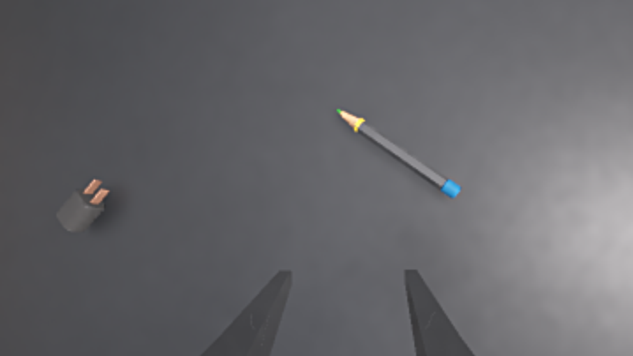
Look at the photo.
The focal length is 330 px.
Which way, and how far, should the hand shift sideways to be centered on the pencil (cm)? Digits only. Use signs: + is right.
=> +3.4
How much reach is still needed along the approach axis to get level with the charger (cm)? Digits only.
=> 13.5
What forward advance puts the fingertips level with the pencil (cm)? Digits only.
=> 10.2
State whether the charger appears left or right of the gripper.
=> left
What is the fingertip distance to pixel (201, 298) (cm)? Digits only.
=> 18.4
Measure how far the pencil sits above or below the gripper's centerline in the wrist view. [cm] Digits only. Use signs: + is up.
=> +3.2
